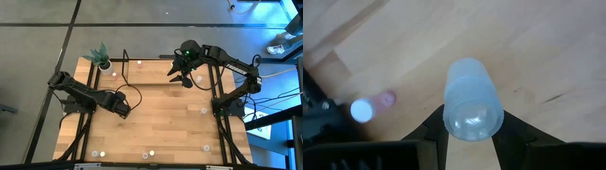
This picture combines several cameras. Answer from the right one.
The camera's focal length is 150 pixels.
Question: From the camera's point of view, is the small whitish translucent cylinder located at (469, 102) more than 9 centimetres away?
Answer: Nope

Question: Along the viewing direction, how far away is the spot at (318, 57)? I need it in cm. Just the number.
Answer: 24.0

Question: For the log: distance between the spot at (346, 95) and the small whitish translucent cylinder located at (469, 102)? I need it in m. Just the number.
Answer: 0.253

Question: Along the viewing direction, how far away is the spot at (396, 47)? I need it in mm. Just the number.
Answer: 225

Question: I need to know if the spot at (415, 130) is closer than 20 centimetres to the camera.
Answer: Yep

